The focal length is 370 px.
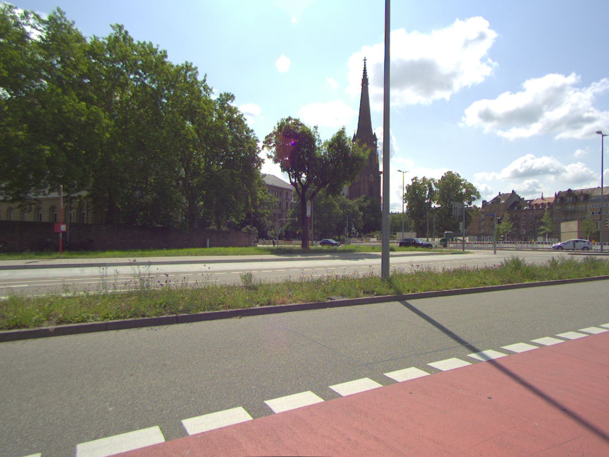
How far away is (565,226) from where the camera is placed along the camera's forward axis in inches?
2626

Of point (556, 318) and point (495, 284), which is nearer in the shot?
point (556, 318)

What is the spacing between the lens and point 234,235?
52.3 metres

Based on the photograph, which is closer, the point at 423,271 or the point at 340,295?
the point at 340,295

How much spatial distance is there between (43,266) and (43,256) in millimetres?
3350

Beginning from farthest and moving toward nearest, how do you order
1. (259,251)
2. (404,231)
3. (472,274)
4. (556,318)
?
(404,231), (259,251), (472,274), (556,318)

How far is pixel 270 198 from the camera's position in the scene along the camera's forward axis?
77.0 metres

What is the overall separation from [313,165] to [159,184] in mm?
15871

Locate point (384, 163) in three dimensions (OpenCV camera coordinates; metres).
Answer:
(2.04, -1.59, 9.72)

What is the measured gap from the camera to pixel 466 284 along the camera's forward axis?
984 centimetres

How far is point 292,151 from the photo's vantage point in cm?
3121

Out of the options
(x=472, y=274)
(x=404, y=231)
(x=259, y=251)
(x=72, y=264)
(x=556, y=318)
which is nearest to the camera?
(x=556, y=318)

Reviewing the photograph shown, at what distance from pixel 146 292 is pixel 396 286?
209 inches

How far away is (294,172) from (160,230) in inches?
679

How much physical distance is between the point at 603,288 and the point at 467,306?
5.70 meters

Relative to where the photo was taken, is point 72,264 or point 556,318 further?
point 72,264

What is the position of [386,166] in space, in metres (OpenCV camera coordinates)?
(2.10, -1.54, 9.76)

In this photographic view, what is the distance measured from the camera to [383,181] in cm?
974

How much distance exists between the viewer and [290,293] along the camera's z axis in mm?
7621

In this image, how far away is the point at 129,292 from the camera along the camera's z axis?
257 inches

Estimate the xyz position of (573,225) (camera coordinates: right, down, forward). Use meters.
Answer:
(43.80, -0.51, 62.81)

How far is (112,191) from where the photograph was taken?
105ft

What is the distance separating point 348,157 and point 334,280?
22.8 m
